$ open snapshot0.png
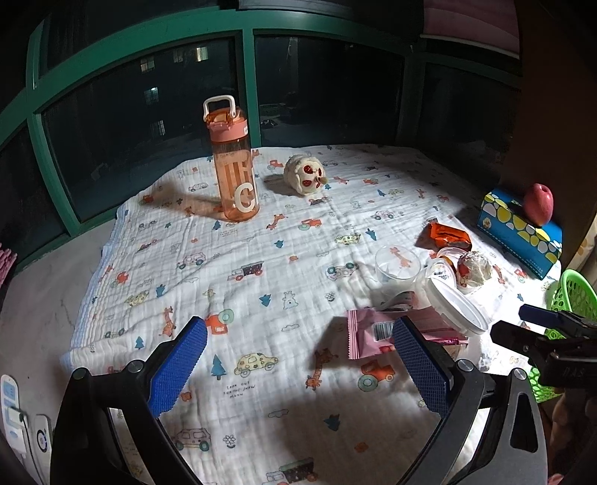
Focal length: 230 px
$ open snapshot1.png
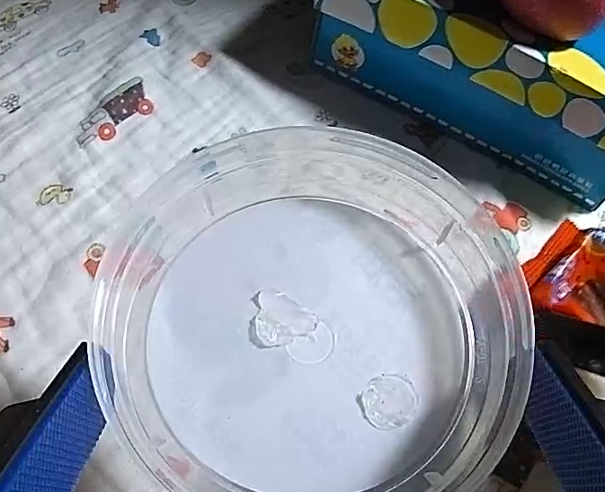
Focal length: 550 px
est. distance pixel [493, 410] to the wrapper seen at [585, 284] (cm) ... 14.0
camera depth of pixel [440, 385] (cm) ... 11.7
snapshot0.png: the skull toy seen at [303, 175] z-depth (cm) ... 46.0
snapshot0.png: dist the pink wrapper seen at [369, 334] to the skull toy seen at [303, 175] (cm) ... 35.1
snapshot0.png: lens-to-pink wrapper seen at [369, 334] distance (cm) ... 21.7
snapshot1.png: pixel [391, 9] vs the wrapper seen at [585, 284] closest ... wrapper seen at [585, 284]
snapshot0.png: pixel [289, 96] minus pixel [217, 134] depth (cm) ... 22.8
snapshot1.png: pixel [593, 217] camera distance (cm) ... 33.1
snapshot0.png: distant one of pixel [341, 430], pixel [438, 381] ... pixel [341, 430]
